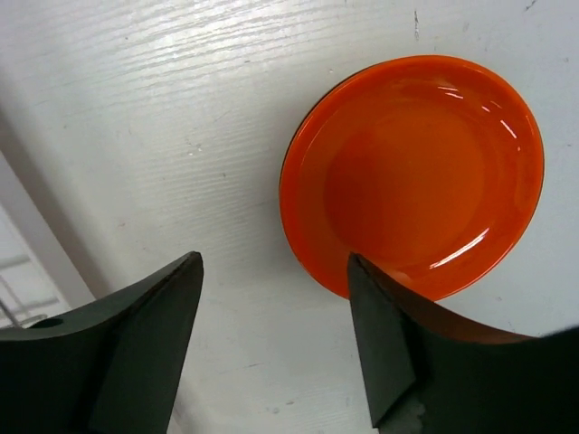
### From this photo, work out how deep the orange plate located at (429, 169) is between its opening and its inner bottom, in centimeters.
2.5 cm.

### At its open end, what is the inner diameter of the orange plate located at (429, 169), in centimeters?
13.8 cm.

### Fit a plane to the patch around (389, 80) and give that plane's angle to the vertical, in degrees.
40 degrees.

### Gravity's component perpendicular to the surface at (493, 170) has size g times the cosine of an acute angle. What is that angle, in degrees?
33 degrees.

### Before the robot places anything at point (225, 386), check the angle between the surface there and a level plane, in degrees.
0 degrees.

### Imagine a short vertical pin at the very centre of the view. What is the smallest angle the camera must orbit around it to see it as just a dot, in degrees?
22 degrees.

